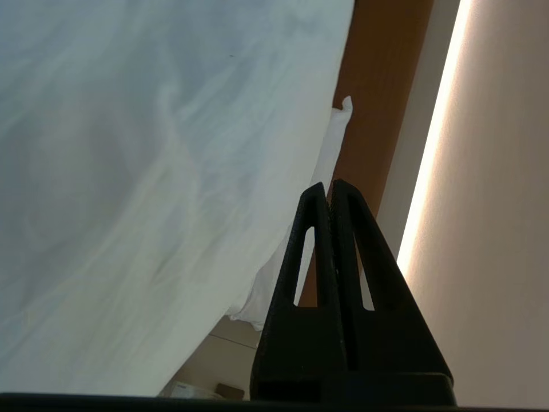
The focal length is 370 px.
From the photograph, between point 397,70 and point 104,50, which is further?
point 397,70

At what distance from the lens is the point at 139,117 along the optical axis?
0.144 m

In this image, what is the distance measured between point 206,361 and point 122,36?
126.2 centimetres

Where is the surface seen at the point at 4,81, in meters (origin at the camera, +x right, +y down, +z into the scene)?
(-0.071, -0.033, 0.102)

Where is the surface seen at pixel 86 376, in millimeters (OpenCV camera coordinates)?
(-79, 71, 160)

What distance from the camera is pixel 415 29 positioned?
4.458ft

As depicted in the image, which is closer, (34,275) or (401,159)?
(34,275)

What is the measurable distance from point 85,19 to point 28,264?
0.076m

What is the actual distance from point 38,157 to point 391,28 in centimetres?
149.1

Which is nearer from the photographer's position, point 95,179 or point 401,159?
point 95,179

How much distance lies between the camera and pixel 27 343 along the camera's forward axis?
0.398 ft

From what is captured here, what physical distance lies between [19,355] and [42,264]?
0.098 ft

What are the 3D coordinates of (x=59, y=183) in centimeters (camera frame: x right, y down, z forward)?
(-6.6, -0.7, 11.9)

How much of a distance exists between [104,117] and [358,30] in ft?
4.636

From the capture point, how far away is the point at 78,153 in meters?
0.123

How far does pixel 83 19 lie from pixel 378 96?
1302 mm

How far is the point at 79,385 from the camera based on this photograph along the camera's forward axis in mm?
157

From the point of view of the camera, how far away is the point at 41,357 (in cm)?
12.9

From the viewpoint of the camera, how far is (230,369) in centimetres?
124.2

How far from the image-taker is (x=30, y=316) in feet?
0.391

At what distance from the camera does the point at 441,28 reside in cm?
138.1
